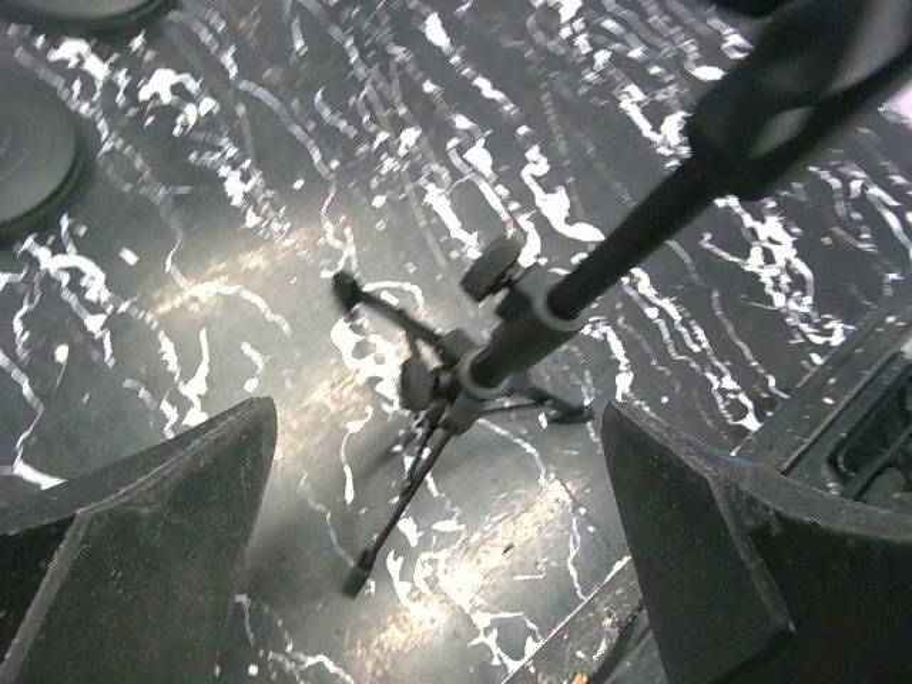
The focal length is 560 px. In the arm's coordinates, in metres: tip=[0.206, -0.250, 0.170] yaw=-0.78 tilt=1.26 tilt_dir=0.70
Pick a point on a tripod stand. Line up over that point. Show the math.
Tripod stand: pixel (828, 57)
Going straight down, the gripper lands at: (357, 485)
Error right in the image ≈ 0.026 m
Error up in the image ≈ 0.027 m
Image right, in the arm's axes = (cos(yaw), sin(yaw)) = (cos(-0.78), sin(-0.78)) = (0.711, -0.703)
Image up, in the arm's axes = (-sin(yaw), cos(yaw)) = (0.703, 0.711)
Move = error right × image right + error up × image up = 0.026 × (0.711, -0.703) + 0.027 × (0.703, 0.711) = (0.037, 0.001) m
Goal = tip + move = (0.206, -0.250) + (0.037, 0.001) = (0.243, -0.249) m
Distance to move = √(0.037² + 0.001²) = 0.037 m
Lined up to begin with (within 0.02 m)? 0.037 ≥ 0.02, so no
